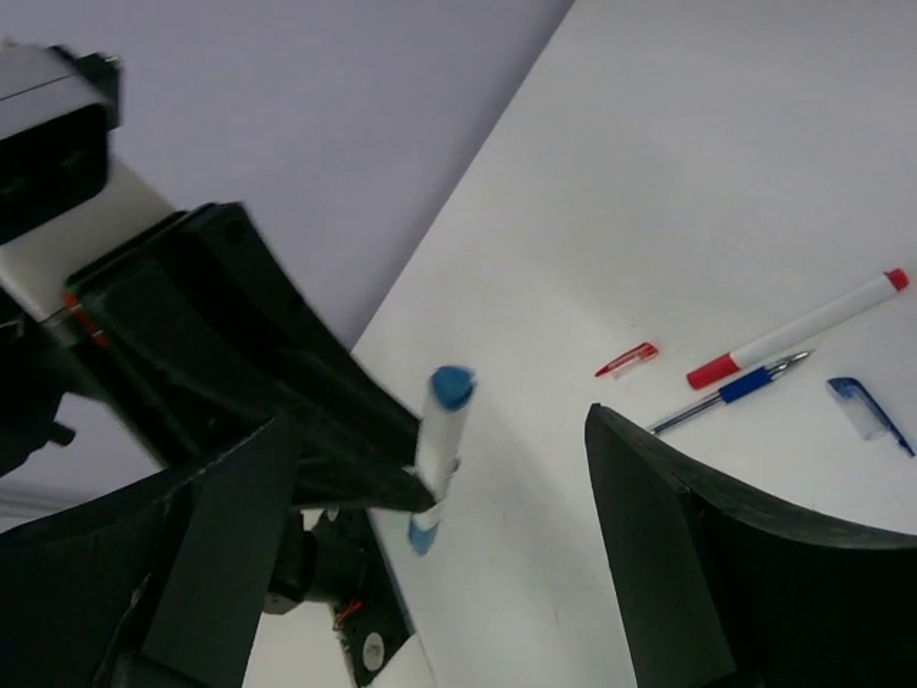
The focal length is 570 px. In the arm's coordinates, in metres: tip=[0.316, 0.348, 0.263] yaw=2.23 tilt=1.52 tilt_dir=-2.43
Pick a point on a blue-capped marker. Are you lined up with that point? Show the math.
Blue-capped marker: at (450, 390)
Going straight down, the gripper lands at: (449, 424)
Gap right in the image ≈ 0.006 m
Gap up in the image ≈ 0.007 m
Image right, in the arm's axes = (cos(yaw), sin(yaw)) = (cos(2.23), sin(2.23)) = (-0.612, 0.790)
Image up, in the arm's axes = (-sin(yaw), cos(yaw)) = (-0.790, -0.612)
Move = gap right × image right + gap up × image up = 0.006 × (-0.612, 0.790) + 0.007 × (-0.790, -0.612) = (-0.009, 0.000) m
Target = tip + move = (0.316, 0.348) + (-0.009, 0.000) = (0.307, 0.348) m
Length of the move = √((-0.009)² + 0.000²) = 0.009 m
Lined up (within 0.02 m)? 0.009 < 0.02, so yes
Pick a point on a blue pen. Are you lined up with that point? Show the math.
Blue pen: at (760, 379)
Going straight down, the gripper lands at: (449, 424)
Gap right in the image ≈ 0.020 m
Gap up in the image ≈ 0.099 m
Image right, in the arm's axes = (cos(yaw), sin(yaw)) = (cos(2.23), sin(2.23)) = (-0.612, 0.790)
Image up, in the arm's axes = (-sin(yaw), cos(yaw)) = (-0.790, -0.612)
Move = gap right × image right + gap up × image up = 0.020 × (-0.612, 0.790) + 0.099 × (-0.790, -0.612) = (-0.090, -0.045) m
Target = tip + move = (0.316, 0.348) + (-0.090, -0.045) = (0.226, 0.303) m
Length of the move = √((-0.090)² + (-0.045)²) = 0.101 m
Lined up (within 0.02 m)? 0.101 ≥ 0.02, so no
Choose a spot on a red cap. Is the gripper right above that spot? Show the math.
Red cap: at (721, 366)
Going straight down, the gripper lands at: (449, 424)
Gap right in the image ≈ 0.002 m
Gap up in the image ≈ 0.116 m
Image right, in the arm's axes = (cos(yaw), sin(yaw)) = (cos(2.23), sin(2.23)) = (-0.612, 0.790)
Image up, in the arm's axes = (-sin(yaw), cos(yaw)) = (-0.790, -0.612)
Move = gap right × image right + gap up × image up = 0.002 × (-0.612, 0.790) + 0.116 × (-0.790, -0.612) = (-0.093, -0.069) m
Target = tip + move = (0.316, 0.348) + (-0.093, -0.069) = (0.223, 0.279) m
Length of the move = √((-0.093)² + (-0.069)²) = 0.116 m
Lined up (within 0.02 m)? 0.116 ≥ 0.02, so no
